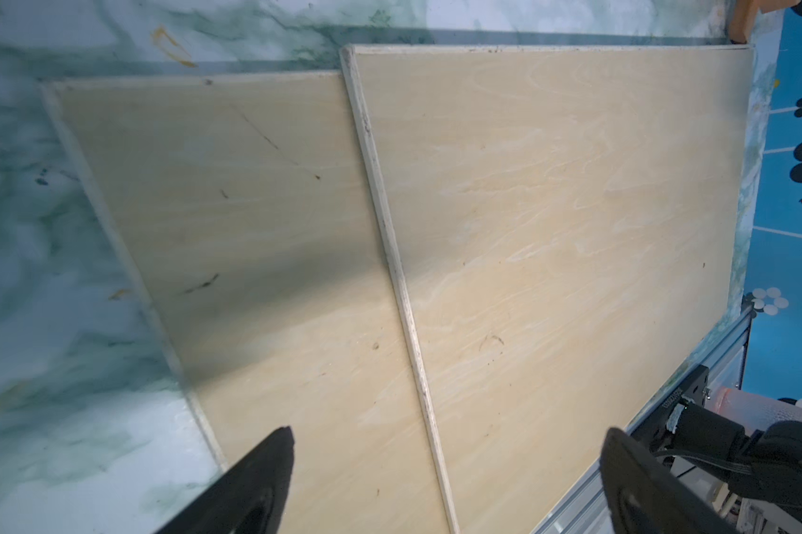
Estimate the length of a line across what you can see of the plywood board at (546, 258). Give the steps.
Physical size ≈ 31.3 cm
Edge pixels: (545, 513), (547, 48)
Size in the image = √((547 - 545)² + (513 - 48)²) = 465 px
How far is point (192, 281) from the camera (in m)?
0.106
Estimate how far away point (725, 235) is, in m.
0.396
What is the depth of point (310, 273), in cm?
12.7
